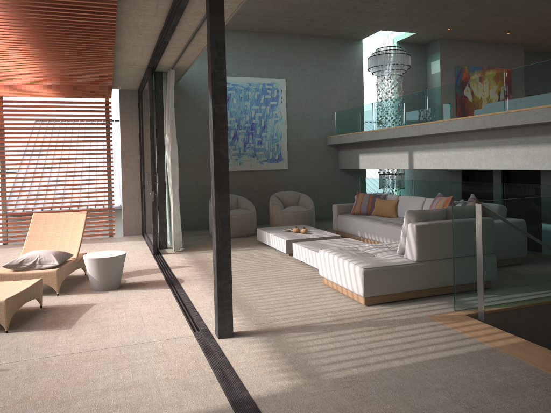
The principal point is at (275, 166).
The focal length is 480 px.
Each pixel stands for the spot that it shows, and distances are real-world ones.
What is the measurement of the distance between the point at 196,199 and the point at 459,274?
6.71m

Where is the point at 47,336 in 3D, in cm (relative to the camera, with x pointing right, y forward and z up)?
(-190, 396, -142)

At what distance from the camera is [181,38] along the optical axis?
5902 millimetres

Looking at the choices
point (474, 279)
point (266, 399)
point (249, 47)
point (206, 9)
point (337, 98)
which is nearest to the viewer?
point (266, 399)

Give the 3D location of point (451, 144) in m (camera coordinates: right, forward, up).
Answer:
(2.79, 7.56, 0.35)

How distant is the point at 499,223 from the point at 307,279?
2.20 meters

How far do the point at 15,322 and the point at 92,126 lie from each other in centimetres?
1381

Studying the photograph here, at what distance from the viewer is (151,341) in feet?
12.5

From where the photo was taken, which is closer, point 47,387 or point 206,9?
point 47,387

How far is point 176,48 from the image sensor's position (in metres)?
6.35

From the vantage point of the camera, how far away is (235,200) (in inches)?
376

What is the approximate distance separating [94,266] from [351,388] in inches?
137

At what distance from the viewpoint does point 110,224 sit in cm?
962

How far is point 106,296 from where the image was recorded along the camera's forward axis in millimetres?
5152

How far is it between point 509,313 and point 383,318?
1.21 m

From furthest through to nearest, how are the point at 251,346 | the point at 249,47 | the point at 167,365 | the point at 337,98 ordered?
the point at 337,98, the point at 249,47, the point at 251,346, the point at 167,365

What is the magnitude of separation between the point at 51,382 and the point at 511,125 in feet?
18.7

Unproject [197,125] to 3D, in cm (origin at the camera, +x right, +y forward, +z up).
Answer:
(-167, 1011, 89)

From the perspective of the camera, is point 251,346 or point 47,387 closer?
point 47,387

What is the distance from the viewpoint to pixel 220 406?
2738 mm

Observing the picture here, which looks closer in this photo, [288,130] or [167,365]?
[167,365]

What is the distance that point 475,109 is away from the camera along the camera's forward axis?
693 centimetres

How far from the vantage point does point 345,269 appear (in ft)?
15.5
